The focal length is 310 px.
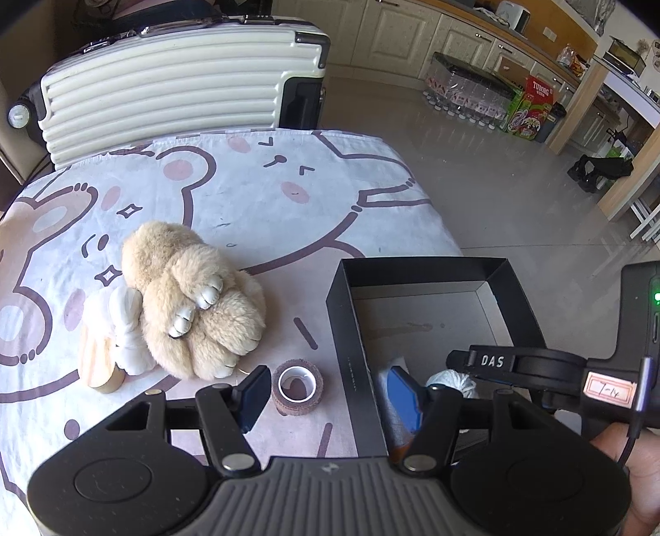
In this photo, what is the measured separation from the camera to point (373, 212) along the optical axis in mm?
389

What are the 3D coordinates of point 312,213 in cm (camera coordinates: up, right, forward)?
(10.8, -2.0, 36.8)

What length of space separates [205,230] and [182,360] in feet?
0.557

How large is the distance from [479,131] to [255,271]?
52.06 inches

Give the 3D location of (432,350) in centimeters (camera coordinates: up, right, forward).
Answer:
(-5.0, 10.6, 30.2)

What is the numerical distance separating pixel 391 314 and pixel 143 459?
27.8cm

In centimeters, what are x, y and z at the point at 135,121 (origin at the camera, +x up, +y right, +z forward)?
(28.1, -30.1, 34.8)

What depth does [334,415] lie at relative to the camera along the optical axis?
25.4 centimetres

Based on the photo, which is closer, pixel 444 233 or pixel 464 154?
pixel 444 233

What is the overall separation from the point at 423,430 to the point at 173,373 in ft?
0.703

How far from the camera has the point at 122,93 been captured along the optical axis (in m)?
0.297

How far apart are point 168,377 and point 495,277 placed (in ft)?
1.168

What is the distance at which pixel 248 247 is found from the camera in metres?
0.325

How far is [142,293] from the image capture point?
0.220 m

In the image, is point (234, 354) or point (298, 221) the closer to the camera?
point (234, 354)

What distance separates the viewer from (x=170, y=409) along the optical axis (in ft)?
0.278

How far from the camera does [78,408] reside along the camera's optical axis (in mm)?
203

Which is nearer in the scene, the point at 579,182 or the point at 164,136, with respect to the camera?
the point at 164,136

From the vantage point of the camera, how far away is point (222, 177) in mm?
378

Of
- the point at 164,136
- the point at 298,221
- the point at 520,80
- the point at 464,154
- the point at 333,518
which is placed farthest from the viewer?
the point at 520,80

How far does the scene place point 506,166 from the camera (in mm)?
980

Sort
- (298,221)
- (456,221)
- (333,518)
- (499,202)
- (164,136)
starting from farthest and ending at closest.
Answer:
(499,202), (456,221), (164,136), (298,221), (333,518)

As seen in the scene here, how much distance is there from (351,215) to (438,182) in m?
0.536
